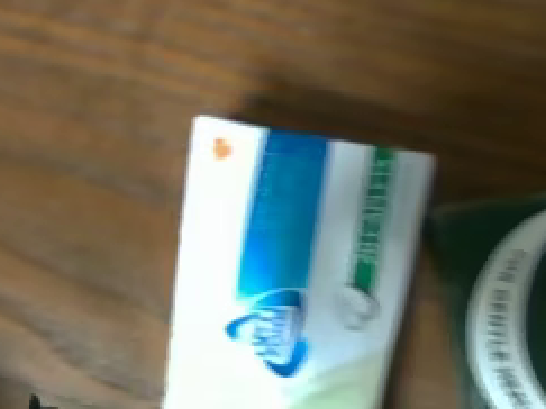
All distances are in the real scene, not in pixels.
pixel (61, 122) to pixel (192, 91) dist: 0.035 m
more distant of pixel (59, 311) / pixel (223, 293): pixel (59, 311)
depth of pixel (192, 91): 0.186 m
